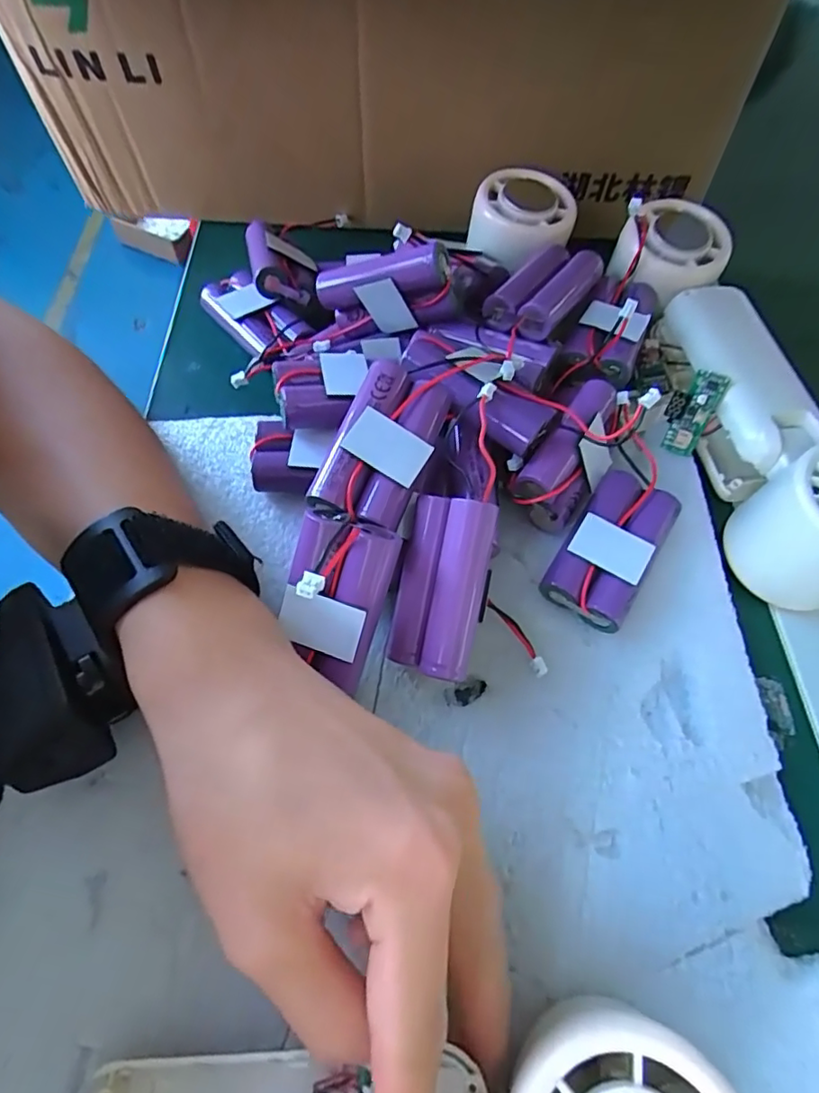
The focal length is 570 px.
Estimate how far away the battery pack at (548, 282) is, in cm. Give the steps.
Opposite edges: (502, 331), (584, 249)
True size ≈ 5.8 cm
Apparent size = √((584 - 502)² + (331 - 249)²) = 116 px
Distance = focal length · true size / apparent size = 570 · 5.8 / 116 = 28.5 cm
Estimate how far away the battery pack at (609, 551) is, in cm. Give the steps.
Opposite edges: (654, 488), (584, 621)
True size ≈ 6.4 cm
Apparent size = √((654 - 584)² + (621 - 488)²) = 150 px
Distance = focal length · true size / apparent size = 570 · 6.4 / 150 = 24.3 cm
